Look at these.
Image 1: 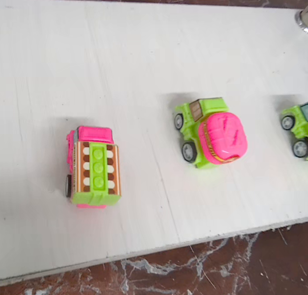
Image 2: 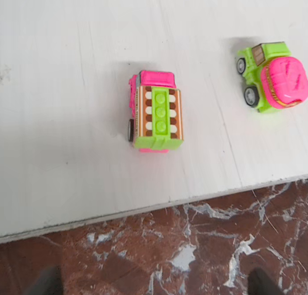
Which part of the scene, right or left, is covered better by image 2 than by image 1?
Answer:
Left
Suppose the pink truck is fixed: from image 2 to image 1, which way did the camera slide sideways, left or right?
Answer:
Right
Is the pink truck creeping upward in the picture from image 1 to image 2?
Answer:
Yes
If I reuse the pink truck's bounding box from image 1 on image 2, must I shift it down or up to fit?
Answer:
Up
